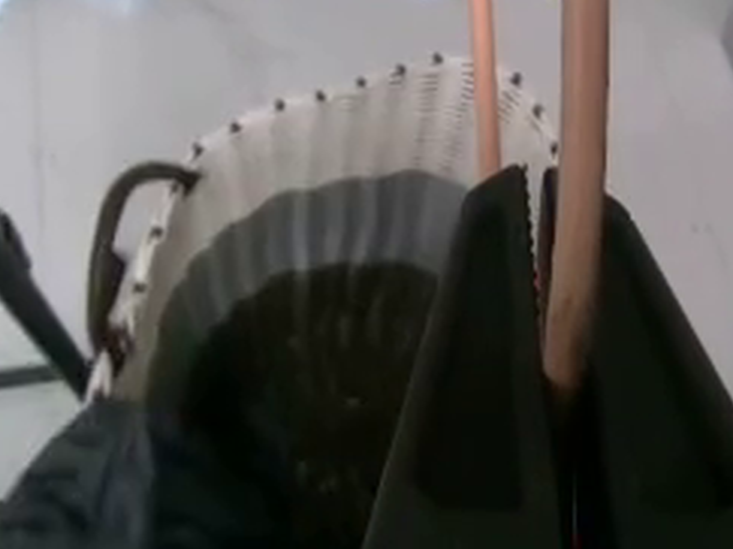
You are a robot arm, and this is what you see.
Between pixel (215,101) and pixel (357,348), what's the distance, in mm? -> Somewhere around 374 mm.
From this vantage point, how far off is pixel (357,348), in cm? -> Looks like 106.9 cm.
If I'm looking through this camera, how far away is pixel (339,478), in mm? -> About 1046 mm from the camera.
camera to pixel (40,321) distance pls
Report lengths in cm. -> The depth is 69.3 cm.
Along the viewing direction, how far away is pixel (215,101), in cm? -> Roughly 121.5 cm from the viewpoint.
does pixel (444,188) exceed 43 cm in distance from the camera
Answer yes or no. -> yes
